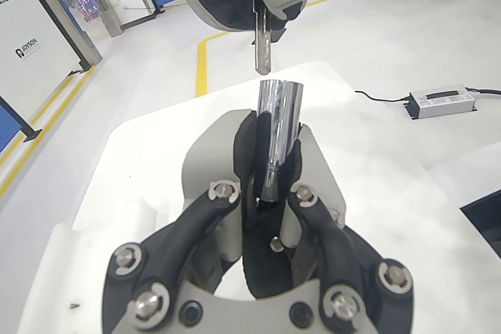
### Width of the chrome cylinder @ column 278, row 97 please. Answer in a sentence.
To fit around the chrome cylinder @ column 278, row 97, the fingers should spread 1.7 cm.

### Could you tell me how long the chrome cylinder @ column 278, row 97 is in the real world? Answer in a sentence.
The span of the chrome cylinder @ column 278, row 97 along its longest direction is 5.4 cm.

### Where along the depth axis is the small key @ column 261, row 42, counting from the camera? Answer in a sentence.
The small key @ column 261, row 42 lies at roughly 12.4 cm from the camera.

